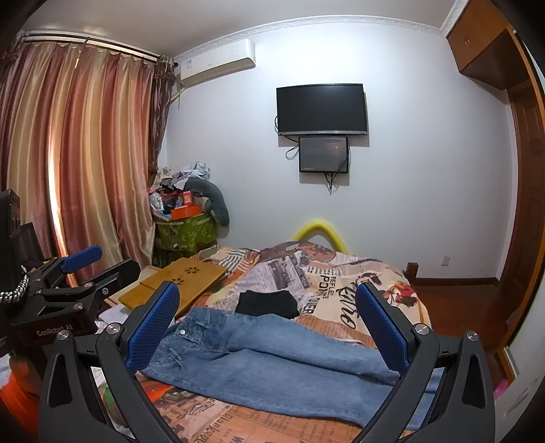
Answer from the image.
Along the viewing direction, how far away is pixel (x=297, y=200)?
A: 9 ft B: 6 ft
B
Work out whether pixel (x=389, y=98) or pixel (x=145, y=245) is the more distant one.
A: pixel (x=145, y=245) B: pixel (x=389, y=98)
A
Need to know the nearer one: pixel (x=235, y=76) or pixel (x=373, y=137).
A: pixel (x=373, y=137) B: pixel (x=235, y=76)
A
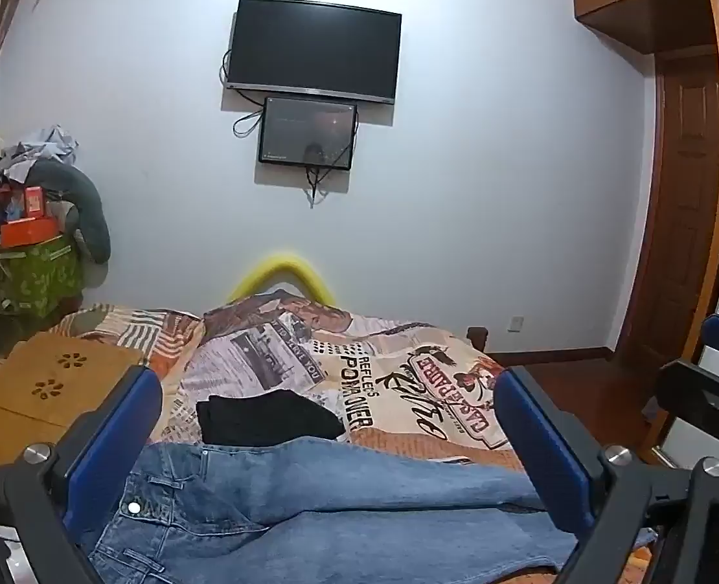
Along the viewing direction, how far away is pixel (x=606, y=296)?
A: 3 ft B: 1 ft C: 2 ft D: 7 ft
D
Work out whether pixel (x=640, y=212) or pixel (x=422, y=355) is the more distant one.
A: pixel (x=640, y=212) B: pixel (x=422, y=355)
A
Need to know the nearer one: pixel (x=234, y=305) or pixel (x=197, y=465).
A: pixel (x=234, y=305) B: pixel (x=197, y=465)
B
